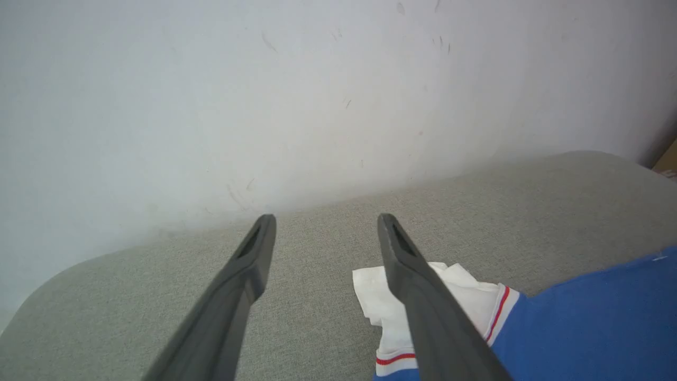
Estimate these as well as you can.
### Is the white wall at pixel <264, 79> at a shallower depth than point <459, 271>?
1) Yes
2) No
2

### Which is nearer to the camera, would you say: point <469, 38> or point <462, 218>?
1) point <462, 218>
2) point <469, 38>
1

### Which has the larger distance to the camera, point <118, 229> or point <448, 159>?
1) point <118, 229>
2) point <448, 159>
2

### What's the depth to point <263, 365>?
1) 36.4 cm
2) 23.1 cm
2

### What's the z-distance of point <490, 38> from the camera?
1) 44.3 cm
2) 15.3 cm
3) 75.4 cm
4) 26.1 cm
1

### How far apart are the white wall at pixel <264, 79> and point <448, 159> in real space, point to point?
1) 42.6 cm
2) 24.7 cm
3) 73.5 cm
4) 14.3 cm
1

